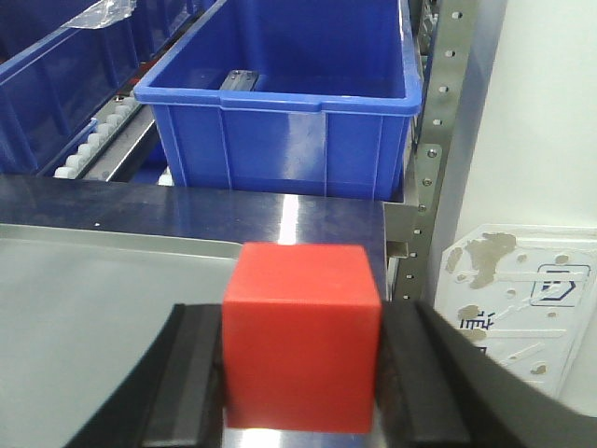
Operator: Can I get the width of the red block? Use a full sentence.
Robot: The width across the red block works out to 3.3 centimetres.
